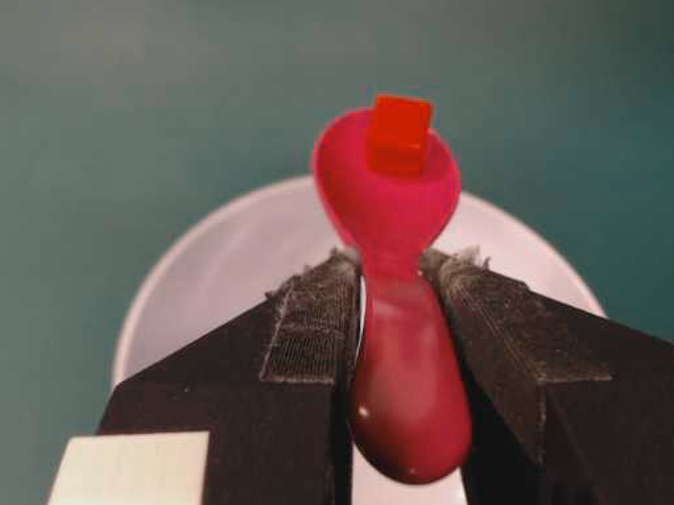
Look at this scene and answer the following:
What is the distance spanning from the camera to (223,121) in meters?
0.391

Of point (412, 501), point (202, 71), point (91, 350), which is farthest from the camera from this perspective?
point (202, 71)

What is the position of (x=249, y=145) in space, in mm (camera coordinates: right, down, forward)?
(-39, -48, 383)

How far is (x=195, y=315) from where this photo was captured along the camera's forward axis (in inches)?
11.10

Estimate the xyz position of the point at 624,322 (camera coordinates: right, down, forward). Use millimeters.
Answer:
(115, 28, 345)

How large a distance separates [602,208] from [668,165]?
45 millimetres

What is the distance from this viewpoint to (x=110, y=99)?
393 millimetres

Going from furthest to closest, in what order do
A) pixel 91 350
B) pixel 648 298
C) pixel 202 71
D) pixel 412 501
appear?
pixel 202 71 → pixel 648 298 → pixel 91 350 → pixel 412 501

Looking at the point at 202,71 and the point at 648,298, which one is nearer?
the point at 648,298

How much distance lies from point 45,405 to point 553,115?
10.27 inches

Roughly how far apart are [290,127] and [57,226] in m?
0.112

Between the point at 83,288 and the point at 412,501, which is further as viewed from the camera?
the point at 83,288

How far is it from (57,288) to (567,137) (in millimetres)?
237

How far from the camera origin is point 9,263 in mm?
338

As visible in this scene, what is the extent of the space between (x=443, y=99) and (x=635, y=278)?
0.402ft

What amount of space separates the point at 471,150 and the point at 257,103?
0.332 feet

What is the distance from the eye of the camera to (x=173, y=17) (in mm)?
429

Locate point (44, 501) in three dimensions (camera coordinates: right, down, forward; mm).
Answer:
(-97, 83, 285)

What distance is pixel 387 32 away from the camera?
17.08 inches

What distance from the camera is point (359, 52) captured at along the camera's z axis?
16.69 inches

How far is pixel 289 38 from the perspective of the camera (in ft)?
1.397

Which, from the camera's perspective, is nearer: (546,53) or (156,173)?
(156,173)

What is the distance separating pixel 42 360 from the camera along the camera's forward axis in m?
0.315
